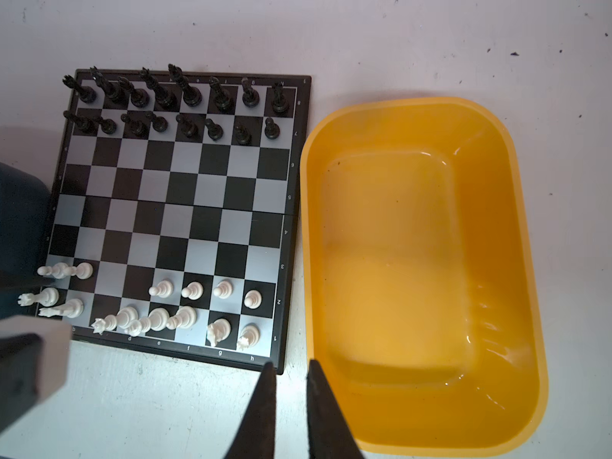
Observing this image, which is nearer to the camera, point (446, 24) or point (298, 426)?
point (298, 426)

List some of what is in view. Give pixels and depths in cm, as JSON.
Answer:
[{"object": "empty yellow tray", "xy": [411, 238], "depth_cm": 26.4}, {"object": "board", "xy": [181, 199], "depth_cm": 26.3}]

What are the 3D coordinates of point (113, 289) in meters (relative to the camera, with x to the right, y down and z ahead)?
(-0.200, 0.058, 0.254)

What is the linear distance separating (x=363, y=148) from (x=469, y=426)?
0.234 meters

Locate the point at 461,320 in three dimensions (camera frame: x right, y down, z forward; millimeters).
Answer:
(145, 80, 254)

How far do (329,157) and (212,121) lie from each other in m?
0.121

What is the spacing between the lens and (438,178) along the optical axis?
0.887ft

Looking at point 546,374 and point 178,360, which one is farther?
point 178,360

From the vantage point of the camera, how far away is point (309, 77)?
10.82 inches

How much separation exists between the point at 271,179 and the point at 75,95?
0.842 ft

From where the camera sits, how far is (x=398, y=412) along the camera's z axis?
0.724 feet

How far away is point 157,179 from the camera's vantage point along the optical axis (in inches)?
10.49

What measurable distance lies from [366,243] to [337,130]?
0.107 metres

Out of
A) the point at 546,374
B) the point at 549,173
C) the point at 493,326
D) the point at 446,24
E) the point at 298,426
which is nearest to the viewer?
the point at 546,374

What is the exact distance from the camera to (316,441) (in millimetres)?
63

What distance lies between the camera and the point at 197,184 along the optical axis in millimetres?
264

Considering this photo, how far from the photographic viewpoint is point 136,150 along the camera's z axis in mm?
271

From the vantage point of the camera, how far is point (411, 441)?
0.624 ft
